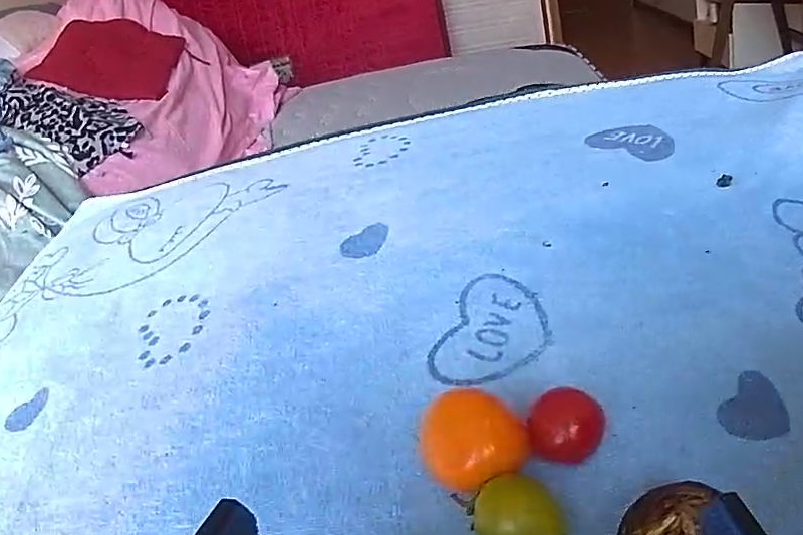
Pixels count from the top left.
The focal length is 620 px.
[request] width of the red tomato located at <564, 422>? Report lengths in inches.
[reply] 1.1
[request] Distance of the blue cloth located at <743, 258> from the lens? Report lengths in inches.
[reply] 12.1
